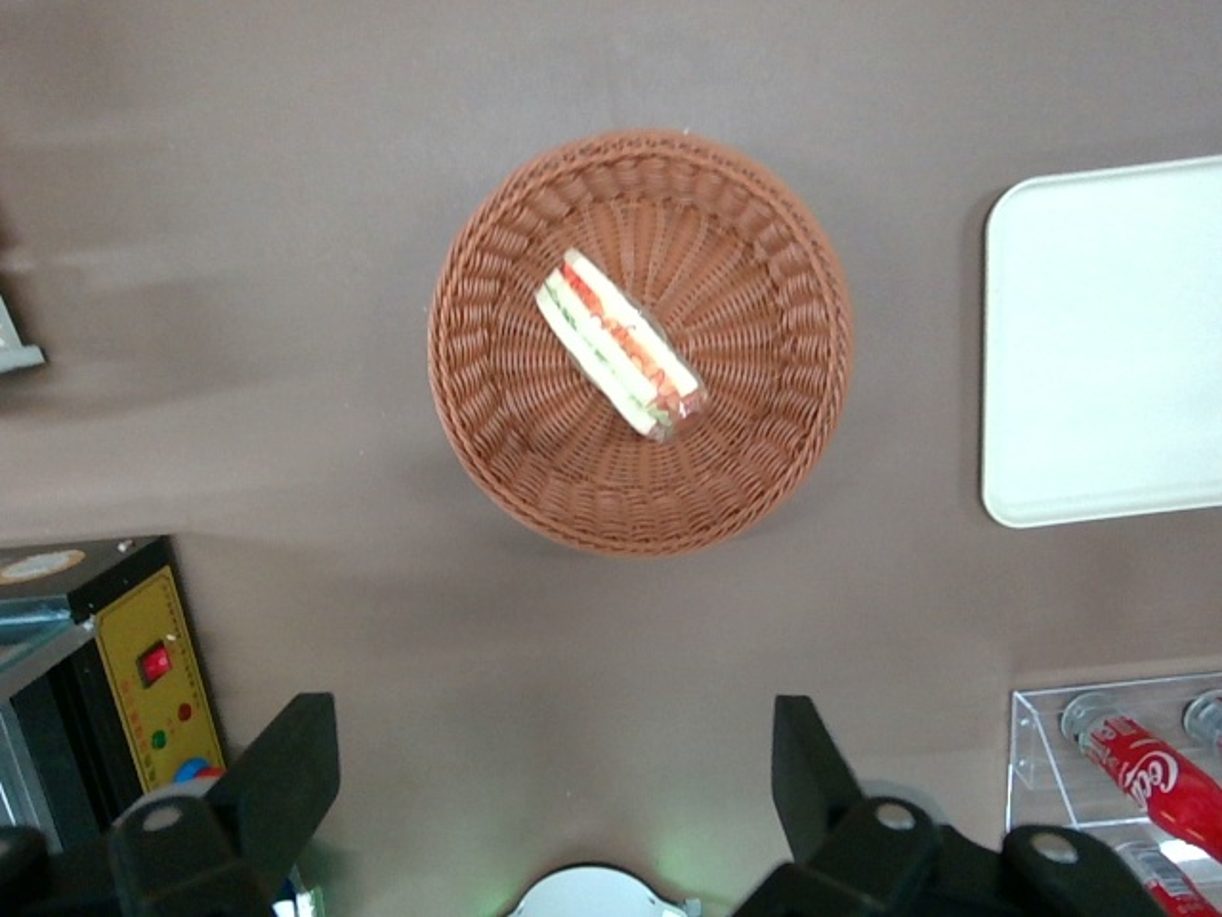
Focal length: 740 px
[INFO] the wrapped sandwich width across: 2.2 in
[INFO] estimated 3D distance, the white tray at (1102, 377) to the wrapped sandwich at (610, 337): 15.5 in
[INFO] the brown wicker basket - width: 11.4 in
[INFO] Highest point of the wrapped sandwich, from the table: 5.1 in
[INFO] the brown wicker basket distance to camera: 21.2 in
